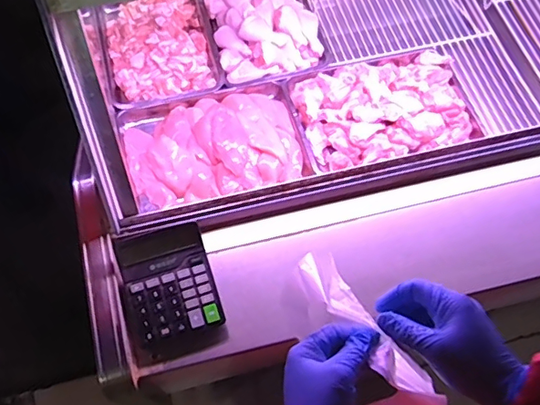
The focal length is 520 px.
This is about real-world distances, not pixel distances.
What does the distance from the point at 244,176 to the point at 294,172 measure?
110 millimetres

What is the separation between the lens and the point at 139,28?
1183 millimetres

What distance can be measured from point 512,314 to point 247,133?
43.66 inches

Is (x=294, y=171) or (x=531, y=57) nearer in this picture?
(x=294, y=171)

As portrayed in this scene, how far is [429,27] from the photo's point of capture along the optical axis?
4.550ft

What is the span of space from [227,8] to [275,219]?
2.126 feet

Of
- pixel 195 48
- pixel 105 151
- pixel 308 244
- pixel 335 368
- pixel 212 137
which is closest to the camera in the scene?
pixel 335 368

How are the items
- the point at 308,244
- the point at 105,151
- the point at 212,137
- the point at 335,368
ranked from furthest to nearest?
1. the point at 212,137
2. the point at 308,244
3. the point at 105,151
4. the point at 335,368

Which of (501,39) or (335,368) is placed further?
(501,39)

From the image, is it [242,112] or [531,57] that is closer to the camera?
[242,112]

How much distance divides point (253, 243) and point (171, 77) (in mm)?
552

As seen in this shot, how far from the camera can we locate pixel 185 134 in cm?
107.4

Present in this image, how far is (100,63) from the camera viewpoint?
1.153m

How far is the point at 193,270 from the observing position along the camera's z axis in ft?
2.301

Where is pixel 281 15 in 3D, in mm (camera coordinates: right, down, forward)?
(24, -411, 1152)

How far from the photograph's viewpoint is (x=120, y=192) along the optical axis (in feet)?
2.365

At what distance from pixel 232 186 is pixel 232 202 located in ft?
0.933

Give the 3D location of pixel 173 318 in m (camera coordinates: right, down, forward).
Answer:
(-0.127, 0.154, 0.681)

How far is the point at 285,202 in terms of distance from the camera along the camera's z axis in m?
0.769

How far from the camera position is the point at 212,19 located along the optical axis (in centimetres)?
121.7

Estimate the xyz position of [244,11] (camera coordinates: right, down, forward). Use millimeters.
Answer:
(-58, -425, 1158)

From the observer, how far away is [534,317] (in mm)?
1642

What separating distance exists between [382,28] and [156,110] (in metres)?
0.636
